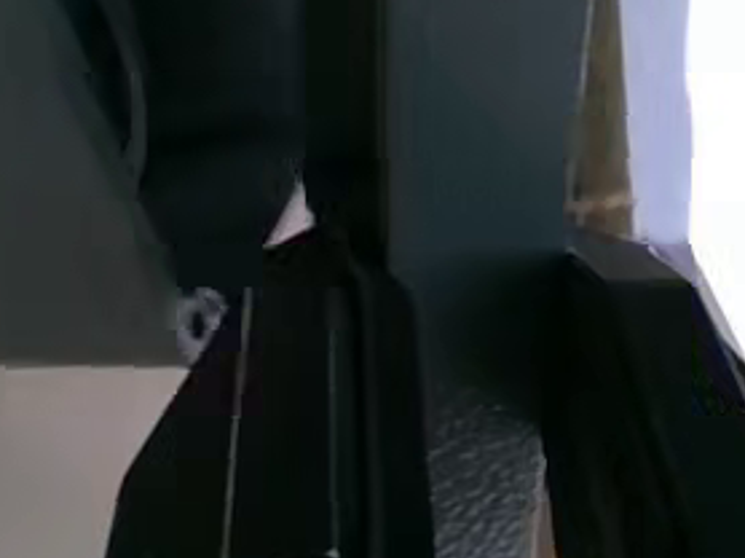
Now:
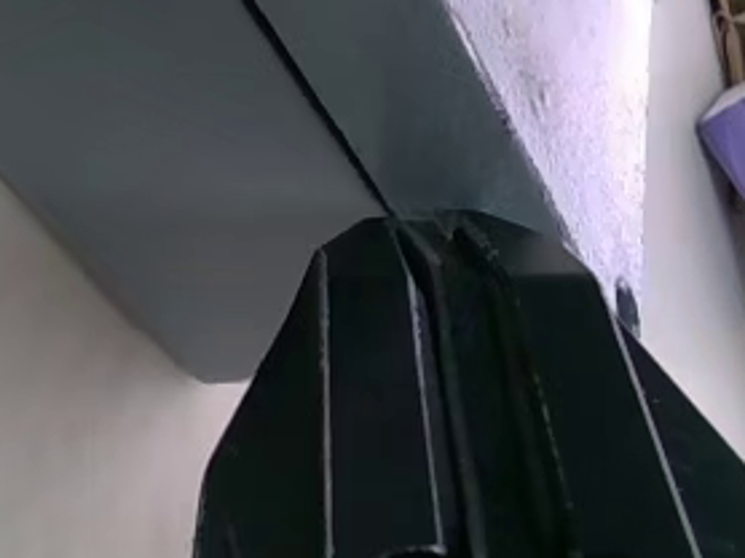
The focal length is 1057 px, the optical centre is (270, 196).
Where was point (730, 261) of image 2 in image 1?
hidden
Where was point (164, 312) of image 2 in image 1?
out of view
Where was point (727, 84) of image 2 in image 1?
hidden
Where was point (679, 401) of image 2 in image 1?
on the gripper
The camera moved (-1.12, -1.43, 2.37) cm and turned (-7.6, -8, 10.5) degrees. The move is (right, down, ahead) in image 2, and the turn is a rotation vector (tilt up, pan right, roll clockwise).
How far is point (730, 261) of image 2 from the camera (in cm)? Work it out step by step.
Same point in image 1: hidden, so can't triangulate
Depth ≈ 45.3 cm
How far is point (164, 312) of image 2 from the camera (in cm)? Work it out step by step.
Same point in image 1: out of view, so can't triangulate
Depth ≈ 12.2 cm
